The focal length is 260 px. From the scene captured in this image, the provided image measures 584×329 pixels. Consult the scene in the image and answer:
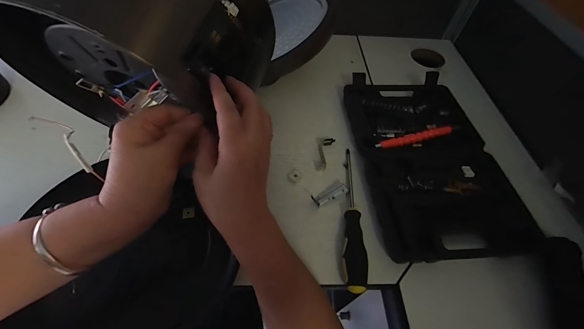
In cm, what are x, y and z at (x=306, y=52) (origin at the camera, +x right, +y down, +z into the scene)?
(2.7, -20.2, 47.7)

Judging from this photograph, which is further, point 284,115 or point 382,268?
point 284,115

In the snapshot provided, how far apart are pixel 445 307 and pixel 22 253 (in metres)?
0.48

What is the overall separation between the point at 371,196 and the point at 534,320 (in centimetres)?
23.9

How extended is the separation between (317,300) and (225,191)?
0.16 meters

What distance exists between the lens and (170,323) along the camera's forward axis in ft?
0.96

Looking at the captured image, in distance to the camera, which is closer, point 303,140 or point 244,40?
point 244,40

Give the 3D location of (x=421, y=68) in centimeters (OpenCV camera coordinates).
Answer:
(30.2, -22.3, 61.5)

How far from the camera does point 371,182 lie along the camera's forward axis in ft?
1.30

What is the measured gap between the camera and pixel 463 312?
0.34 m

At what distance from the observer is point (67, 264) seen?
21.1 cm

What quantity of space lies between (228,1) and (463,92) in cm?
57.8

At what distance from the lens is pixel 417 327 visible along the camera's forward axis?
412 millimetres

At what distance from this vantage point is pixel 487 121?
56.9cm

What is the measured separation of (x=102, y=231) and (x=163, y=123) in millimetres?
101

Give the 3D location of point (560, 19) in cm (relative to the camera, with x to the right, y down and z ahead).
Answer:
(47.9, -25.9, 47.2)

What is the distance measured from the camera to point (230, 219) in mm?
226

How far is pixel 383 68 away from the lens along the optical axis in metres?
0.61

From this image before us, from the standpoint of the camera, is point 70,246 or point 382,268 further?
point 382,268

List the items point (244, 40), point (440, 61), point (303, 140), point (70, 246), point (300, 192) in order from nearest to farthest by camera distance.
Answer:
point (70, 246)
point (244, 40)
point (300, 192)
point (303, 140)
point (440, 61)

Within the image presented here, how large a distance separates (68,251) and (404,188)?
0.40m

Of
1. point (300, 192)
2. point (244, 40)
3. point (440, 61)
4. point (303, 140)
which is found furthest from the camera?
point (440, 61)

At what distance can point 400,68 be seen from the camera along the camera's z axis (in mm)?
612
